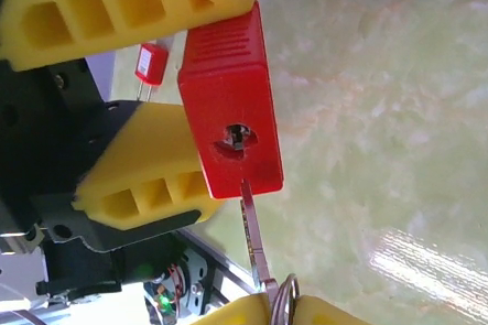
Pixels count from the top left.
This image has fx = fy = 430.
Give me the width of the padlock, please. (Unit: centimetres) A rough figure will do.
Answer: 2 cm
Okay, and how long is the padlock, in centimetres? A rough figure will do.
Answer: 5 cm
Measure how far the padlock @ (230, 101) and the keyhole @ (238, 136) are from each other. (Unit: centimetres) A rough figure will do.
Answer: 1 cm
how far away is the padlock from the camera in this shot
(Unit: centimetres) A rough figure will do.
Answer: 10 cm
